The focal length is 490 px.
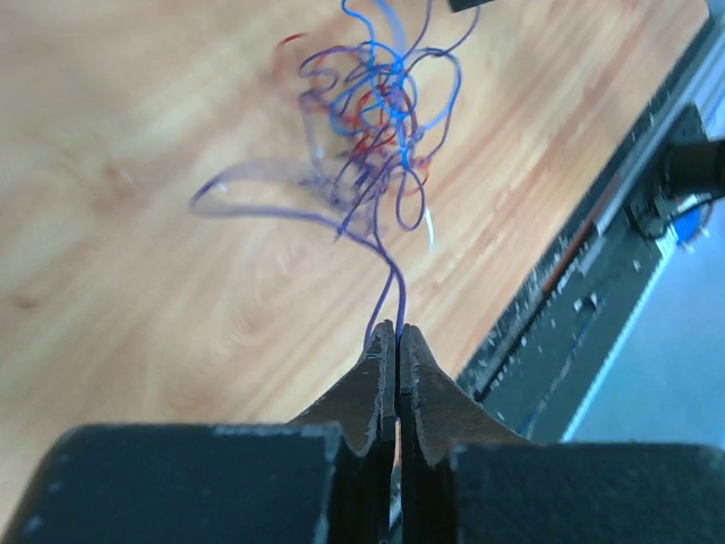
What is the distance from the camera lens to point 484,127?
0.41 metres

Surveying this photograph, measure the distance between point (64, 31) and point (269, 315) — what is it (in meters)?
0.19

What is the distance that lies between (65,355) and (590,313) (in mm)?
457

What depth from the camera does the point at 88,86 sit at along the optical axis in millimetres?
266

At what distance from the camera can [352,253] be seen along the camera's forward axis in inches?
13.86

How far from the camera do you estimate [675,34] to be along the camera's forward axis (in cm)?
57.0

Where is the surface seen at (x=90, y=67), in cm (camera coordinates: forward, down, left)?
(26.6, -10.7, 14.1)

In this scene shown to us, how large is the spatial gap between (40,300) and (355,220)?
0.623ft

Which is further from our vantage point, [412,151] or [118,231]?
[412,151]

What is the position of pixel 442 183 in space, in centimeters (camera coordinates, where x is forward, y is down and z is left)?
(39.1, -7.1, -6.5)

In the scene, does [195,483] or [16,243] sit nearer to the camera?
[195,483]

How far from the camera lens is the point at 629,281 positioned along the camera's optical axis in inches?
20.86

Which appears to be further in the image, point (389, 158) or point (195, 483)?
point (389, 158)

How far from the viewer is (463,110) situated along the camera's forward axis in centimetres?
40.0

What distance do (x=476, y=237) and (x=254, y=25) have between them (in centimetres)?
23.0

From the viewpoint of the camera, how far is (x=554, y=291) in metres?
0.47

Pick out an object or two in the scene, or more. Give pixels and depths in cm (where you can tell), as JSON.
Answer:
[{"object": "knot", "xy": [372, 119], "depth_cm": 35.5}, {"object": "purple cable", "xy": [402, 297]}]

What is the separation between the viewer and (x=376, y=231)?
36.1 centimetres
